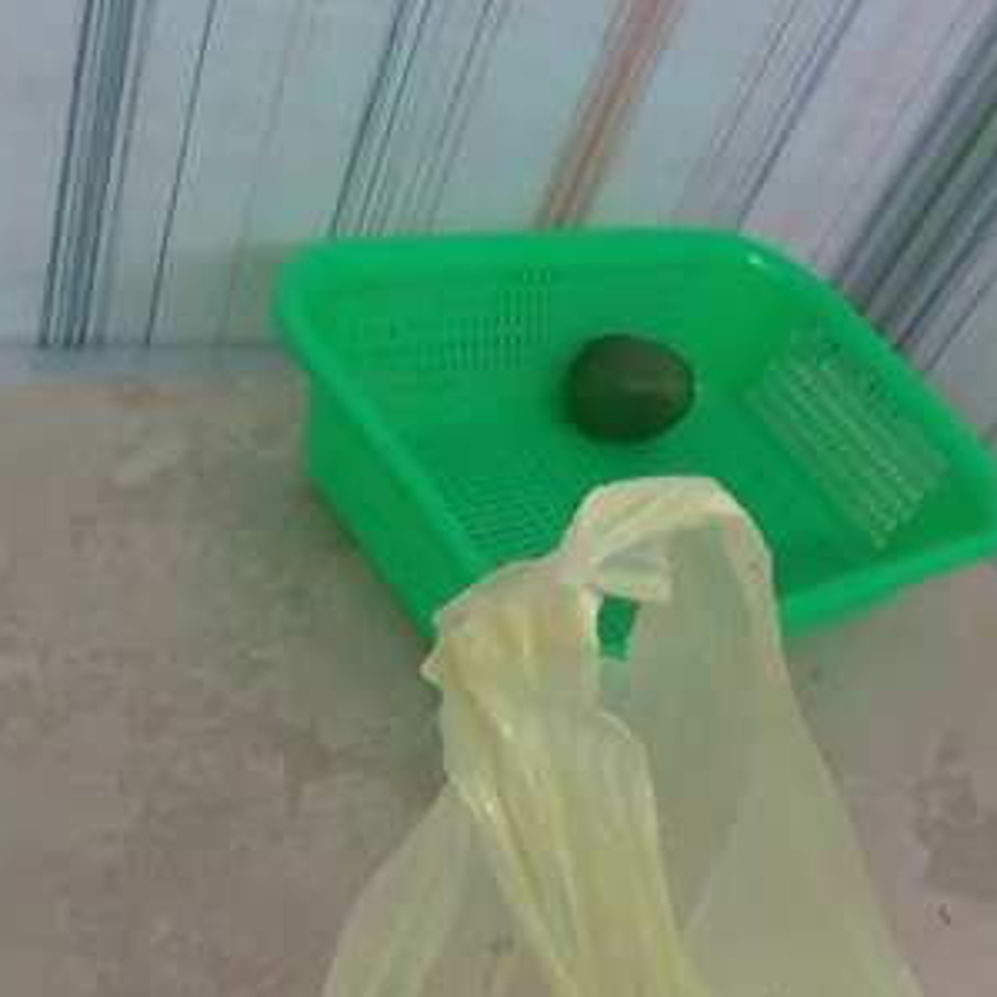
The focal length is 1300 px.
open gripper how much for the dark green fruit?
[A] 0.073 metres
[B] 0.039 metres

A

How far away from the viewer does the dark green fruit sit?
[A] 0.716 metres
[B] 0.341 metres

A

